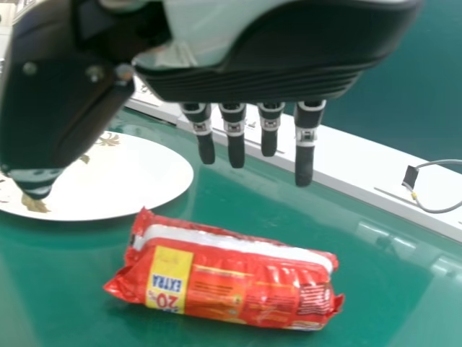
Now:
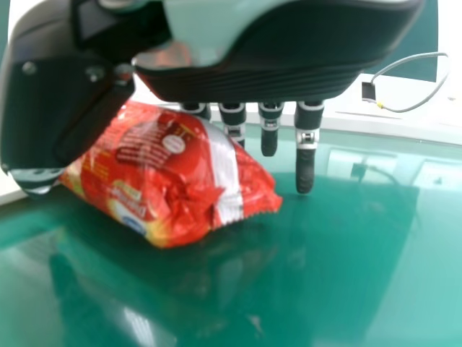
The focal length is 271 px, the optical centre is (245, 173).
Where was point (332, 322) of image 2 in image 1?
out of view
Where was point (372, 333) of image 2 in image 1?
out of view
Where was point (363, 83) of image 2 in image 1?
[409, 166]
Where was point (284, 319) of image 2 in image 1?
out of view
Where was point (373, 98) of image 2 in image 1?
[411, 186]
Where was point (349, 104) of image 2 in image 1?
[389, 184]
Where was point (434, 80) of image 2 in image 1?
out of view
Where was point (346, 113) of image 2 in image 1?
[383, 191]
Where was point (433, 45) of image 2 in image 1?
out of view
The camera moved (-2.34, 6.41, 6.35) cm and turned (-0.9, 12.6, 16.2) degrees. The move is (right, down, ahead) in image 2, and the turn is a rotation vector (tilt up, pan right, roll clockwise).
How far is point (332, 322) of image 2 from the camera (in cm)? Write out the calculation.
Match in image 1: out of view, so can't triangulate
Depth ≈ 7.3 cm
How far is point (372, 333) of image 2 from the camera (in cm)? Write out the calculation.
Match in image 1: out of view, so can't triangulate
Depth ≈ 6.7 cm
